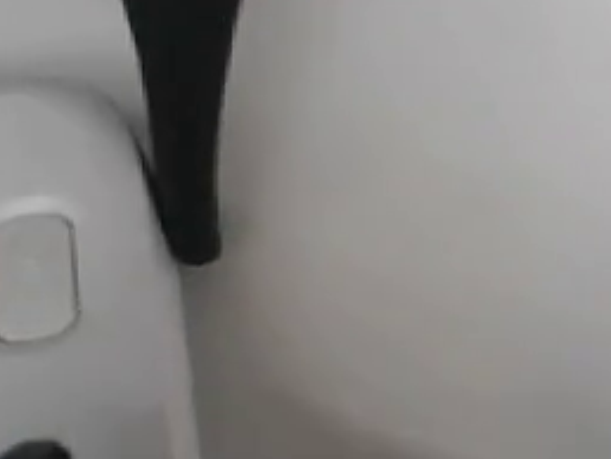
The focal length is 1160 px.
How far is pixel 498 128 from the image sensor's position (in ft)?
0.613

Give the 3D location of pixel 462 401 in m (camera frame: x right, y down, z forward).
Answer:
(0.023, 0.025, 0.166)

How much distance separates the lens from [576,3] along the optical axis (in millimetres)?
197

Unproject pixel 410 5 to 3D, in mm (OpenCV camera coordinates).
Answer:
(18, -38, 199)

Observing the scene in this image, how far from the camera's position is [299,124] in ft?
0.621

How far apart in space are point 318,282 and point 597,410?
45mm

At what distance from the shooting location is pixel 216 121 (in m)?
0.156

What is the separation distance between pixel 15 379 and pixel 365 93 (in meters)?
0.076

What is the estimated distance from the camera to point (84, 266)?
15.4 cm

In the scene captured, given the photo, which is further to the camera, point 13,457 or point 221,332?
point 221,332

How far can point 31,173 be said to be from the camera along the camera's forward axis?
160 millimetres

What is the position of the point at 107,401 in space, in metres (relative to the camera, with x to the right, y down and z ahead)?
(-0.025, 0.021, 0.146)

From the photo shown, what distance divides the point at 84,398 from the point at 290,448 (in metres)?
0.033

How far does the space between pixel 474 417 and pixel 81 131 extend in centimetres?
6.8

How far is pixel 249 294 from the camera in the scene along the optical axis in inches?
6.92

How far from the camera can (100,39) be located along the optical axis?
0.663ft

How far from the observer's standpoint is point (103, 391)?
0.147m

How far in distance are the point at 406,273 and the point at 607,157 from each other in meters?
0.038

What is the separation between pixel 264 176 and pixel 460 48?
4.0 cm
